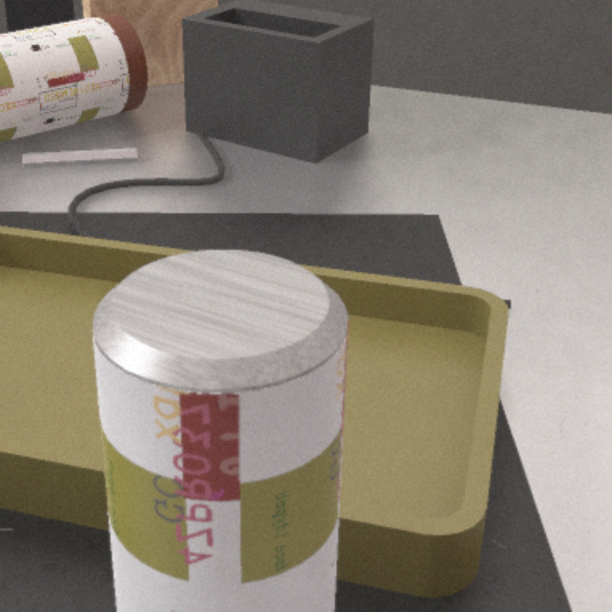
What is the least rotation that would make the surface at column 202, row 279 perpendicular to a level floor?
roughly 90°

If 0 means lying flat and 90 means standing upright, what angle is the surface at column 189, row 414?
roughly 90°

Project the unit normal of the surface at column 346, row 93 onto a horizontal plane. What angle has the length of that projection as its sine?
roughly 90°

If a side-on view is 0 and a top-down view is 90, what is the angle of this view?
roughly 30°

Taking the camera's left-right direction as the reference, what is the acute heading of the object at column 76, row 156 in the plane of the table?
roughly 10°

